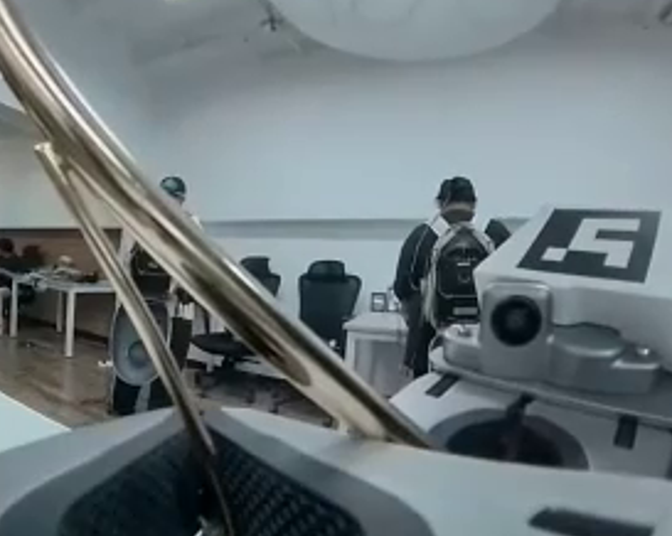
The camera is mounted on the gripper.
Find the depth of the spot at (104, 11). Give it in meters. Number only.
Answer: 2.44
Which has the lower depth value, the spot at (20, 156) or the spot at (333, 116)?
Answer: spot at (333, 116)
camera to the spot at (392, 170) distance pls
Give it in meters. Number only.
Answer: 3.13
